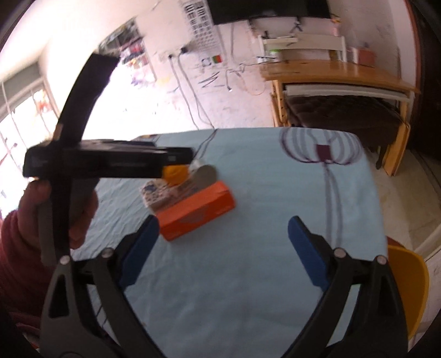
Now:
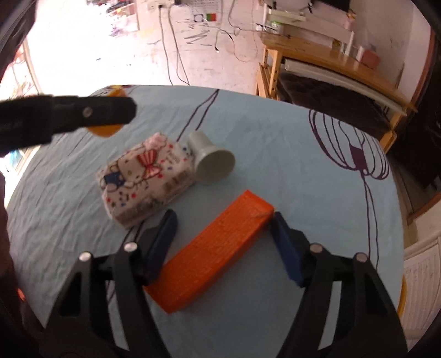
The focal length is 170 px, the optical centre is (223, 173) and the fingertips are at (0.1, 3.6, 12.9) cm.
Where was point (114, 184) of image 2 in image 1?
[150, 190]
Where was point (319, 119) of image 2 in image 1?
[289, 133]
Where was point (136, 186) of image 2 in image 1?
[163, 191]
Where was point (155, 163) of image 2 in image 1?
[173, 179]
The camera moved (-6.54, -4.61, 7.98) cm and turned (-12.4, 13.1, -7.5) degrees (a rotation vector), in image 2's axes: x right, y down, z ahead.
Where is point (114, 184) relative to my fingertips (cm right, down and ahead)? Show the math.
Match in image 1: (150, 190)
Lens distortion: noticeable, but triangulation still works here
With the camera's turn undone = (150, 190) rotated by (12.4, -13.1, 7.5) degrees = (98, 139)
Shift in y = 139 - 184 = -45 px
Pixels from centre = 139 - 173 = -34 px
Depth = (focal length * move down - pixels from centre * move ahead) / shift = (170 * (-4.61) - (-34) * 7.98) / (-45) = (-783.7 - (-271.32)) / (-45) = -512.38 / (-45) = 11.4 cm
Right of the camera ~ -8.6 cm
Down from the camera ~ 0.8 cm
From the fingertips = (right, down, depth) - fingertips = (-8.6, 0.8, 11.4) - (0.1, 3.6, 12.9) = (-8.7, -2.8, -1.5) cm
Would the fingertips close on that exact spot? no
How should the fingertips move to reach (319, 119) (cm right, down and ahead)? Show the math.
Match in image 1: (289, 133)
Lens distortion: too large to triangulate
Depth ~ 19.7 cm
Right of the camera ~ 13.0 cm
Down from the camera ~ -7.4 cm
From the fingertips = (right, down, depth) - fingertips = (13.0, -7.4, 19.7) - (0.1, 3.6, 12.9) = (12.9, -11.0, 6.8) cm
Would the fingertips close on that exact spot? no
